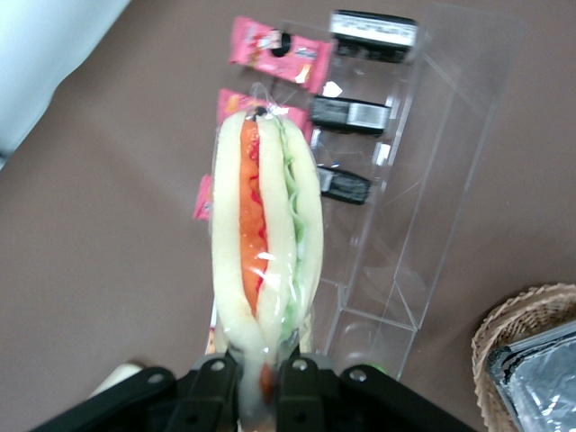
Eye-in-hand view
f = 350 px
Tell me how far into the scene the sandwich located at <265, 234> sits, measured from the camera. 13 cm
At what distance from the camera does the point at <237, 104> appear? 41 cm
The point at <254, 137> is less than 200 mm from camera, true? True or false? true
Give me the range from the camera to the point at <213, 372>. 11 cm
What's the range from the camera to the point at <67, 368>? 60 cm
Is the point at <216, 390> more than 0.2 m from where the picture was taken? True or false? false
